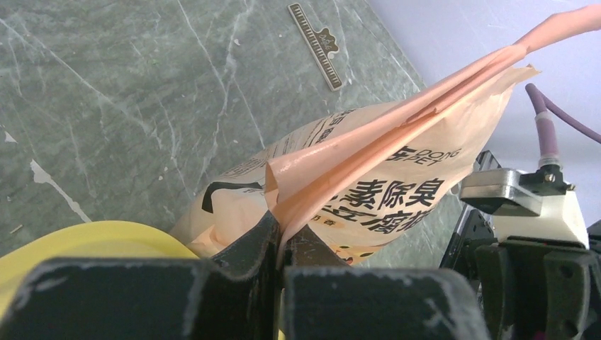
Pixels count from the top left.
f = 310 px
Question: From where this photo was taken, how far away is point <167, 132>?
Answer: The camera is separated from point <167, 132> by 12.5 in.

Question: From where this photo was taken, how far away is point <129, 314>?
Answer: The camera is separated from point <129, 314> by 1.2 in.

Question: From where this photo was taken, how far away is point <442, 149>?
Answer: The camera is separated from point <442, 149> by 5.1 in.

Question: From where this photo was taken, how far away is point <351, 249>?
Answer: The camera is separated from point <351, 249> by 6.6 in.

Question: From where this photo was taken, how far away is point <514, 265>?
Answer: The camera is separated from point <514, 265> by 8.9 in.

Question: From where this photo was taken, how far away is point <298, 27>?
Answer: The camera is separated from point <298, 27> by 18.5 in.

